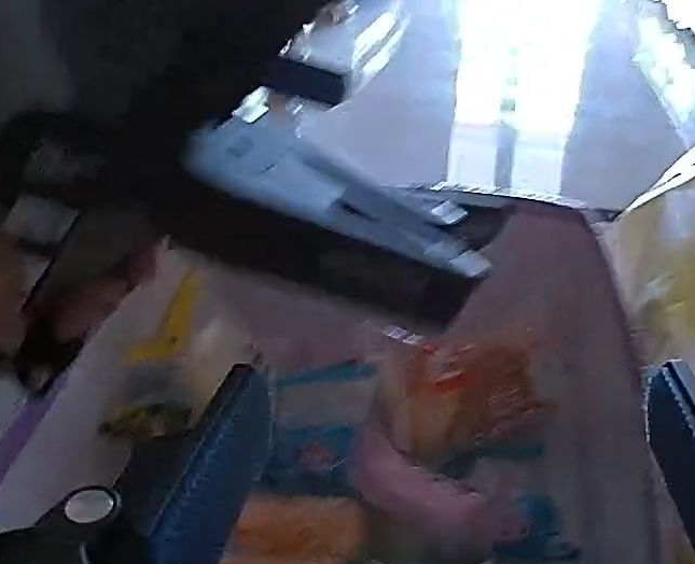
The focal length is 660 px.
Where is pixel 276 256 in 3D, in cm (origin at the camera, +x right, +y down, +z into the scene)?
(-1.6, -0.6, 15.0)

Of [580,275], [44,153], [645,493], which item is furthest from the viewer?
[580,275]

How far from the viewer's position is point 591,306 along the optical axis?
34.8cm

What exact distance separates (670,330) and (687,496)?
0.675 ft

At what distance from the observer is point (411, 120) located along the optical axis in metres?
2.365

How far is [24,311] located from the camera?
0.173m

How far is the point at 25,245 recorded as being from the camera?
0.438ft

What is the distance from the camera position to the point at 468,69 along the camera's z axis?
2.821 metres

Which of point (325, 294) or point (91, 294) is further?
point (91, 294)

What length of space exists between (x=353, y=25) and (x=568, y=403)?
3.400 meters

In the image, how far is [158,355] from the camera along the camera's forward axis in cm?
34.3

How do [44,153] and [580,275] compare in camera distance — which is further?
[580,275]

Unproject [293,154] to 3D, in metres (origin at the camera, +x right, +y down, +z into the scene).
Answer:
(-0.013, -0.031, 0.159)

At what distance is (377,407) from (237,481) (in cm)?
25.6

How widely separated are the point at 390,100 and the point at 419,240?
8.055 ft

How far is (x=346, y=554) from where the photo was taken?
284 millimetres

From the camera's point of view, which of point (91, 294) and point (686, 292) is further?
point (686, 292)

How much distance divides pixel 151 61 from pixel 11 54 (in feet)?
0.127

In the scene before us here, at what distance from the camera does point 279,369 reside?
397 mm

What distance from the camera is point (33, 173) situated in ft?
0.395

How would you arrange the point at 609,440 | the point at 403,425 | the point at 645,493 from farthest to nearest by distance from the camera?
the point at 403,425
the point at 609,440
the point at 645,493

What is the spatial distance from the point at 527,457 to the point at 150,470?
27.2cm

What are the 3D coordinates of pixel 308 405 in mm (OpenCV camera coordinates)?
(-23, 69, 368)
